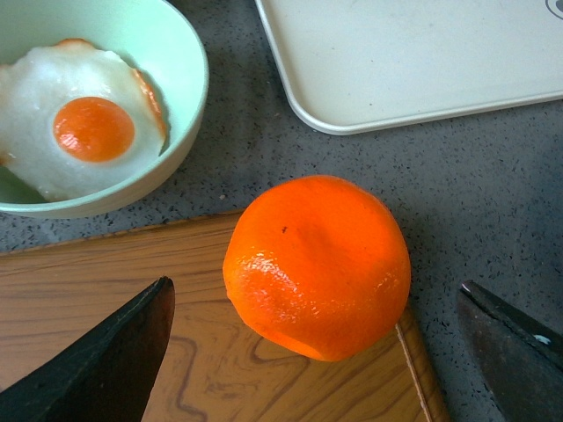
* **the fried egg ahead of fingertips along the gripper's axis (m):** 0.09
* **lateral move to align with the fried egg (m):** 0.11 left
